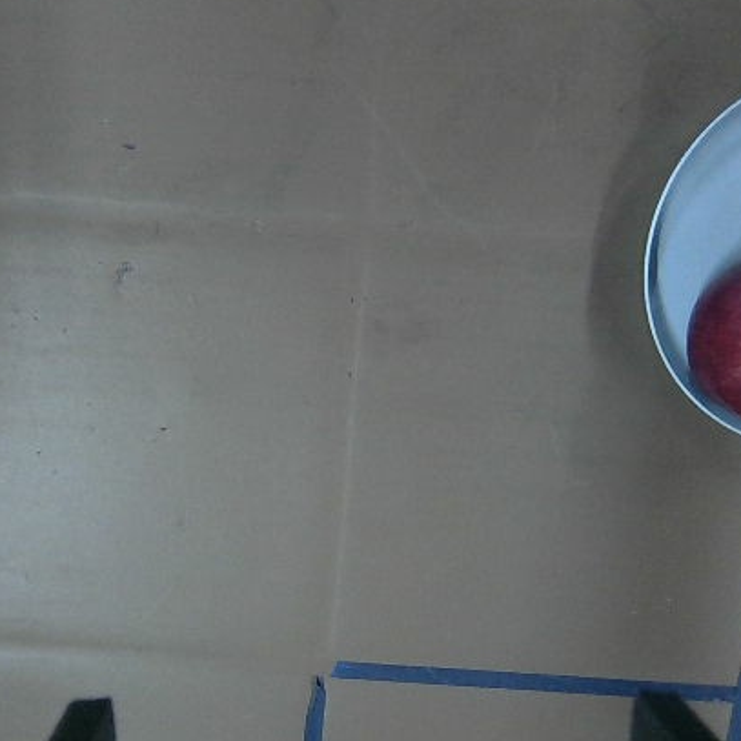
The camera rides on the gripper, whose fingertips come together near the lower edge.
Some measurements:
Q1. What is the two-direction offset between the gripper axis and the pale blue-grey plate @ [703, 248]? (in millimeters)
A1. Shift 182 millimeters right and 111 millimeters up.

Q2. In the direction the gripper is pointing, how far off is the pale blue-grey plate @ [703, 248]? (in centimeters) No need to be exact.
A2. Still 27 centimeters.

